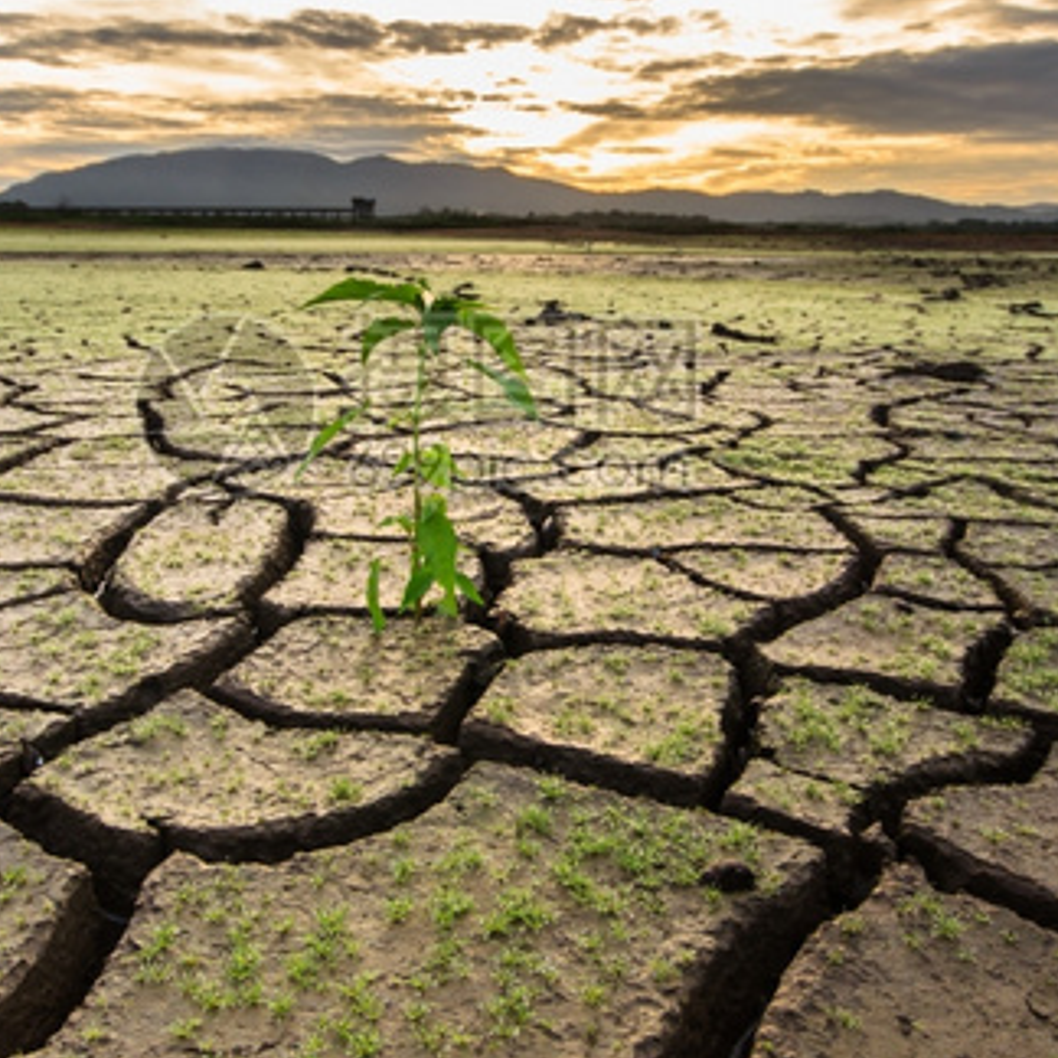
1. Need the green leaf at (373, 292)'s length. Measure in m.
close to 0.091m
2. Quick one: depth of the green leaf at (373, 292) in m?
Maybe 0.899m.
